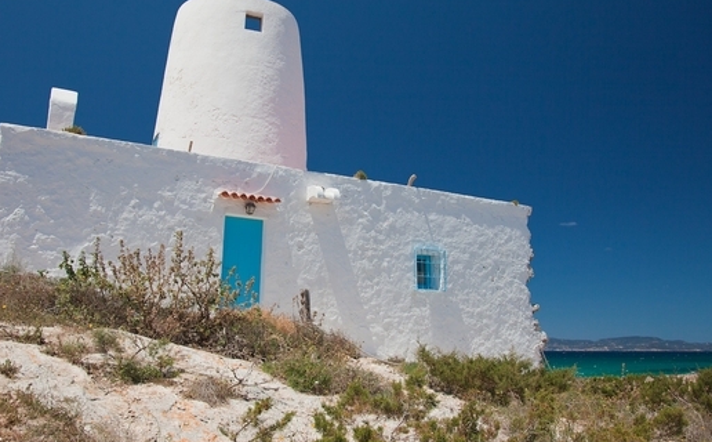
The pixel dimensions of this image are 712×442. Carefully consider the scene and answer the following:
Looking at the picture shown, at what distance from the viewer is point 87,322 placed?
8.26m

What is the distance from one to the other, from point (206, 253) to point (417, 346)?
16.0ft

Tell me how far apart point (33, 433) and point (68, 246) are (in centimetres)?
569

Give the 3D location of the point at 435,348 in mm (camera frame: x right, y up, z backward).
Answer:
(1671, -2702, -12977)

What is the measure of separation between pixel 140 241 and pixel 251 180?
2.47 m

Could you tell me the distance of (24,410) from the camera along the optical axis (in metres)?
5.15

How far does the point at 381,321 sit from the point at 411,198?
112 inches

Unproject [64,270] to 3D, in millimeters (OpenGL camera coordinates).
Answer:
(-4763, -803, -9635)

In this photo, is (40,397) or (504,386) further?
(504,386)

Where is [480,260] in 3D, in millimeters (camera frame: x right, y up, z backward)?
(2869, -906, -14161)

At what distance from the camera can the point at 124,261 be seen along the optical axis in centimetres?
892

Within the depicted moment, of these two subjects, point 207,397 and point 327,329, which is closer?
point 207,397

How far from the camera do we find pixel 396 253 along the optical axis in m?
13.0

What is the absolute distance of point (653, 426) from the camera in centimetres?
644

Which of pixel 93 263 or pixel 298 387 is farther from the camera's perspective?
pixel 93 263

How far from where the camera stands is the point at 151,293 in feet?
29.3

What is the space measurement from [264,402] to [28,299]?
493 centimetres

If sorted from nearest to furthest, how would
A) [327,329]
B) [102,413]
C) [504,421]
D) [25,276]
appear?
1. [102,413]
2. [504,421]
3. [25,276]
4. [327,329]

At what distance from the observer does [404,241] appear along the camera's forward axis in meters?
13.2

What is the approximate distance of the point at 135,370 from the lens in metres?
6.49

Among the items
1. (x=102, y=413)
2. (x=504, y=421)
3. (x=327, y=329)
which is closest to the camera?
(x=102, y=413)

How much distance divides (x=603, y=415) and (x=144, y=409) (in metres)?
5.55

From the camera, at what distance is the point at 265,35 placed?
14.4 m
